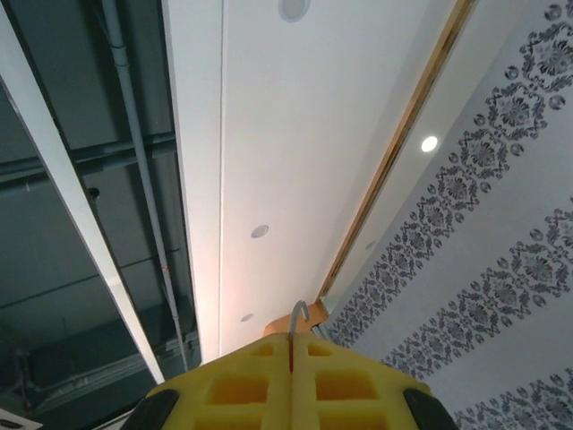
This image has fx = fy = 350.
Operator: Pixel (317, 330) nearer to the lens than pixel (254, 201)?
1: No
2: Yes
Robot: 2
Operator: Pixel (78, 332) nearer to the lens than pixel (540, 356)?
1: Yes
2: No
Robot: 2
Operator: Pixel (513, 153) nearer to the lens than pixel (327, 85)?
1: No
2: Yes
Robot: 2
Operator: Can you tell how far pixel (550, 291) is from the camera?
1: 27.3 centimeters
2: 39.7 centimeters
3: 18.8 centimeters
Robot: 2
